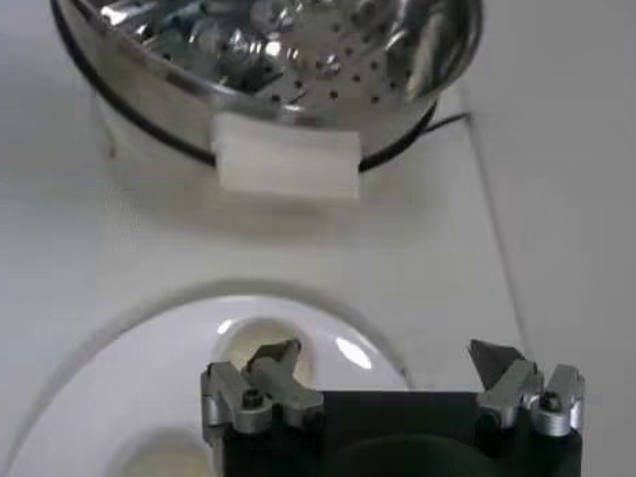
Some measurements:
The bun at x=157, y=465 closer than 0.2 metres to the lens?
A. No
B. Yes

A

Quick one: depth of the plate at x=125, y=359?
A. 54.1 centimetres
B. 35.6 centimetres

B

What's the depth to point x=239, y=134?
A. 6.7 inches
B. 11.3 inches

B

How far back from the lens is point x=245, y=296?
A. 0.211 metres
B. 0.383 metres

B

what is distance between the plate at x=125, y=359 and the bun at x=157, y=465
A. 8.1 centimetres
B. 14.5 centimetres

A

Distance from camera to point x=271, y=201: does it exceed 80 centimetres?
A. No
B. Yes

A

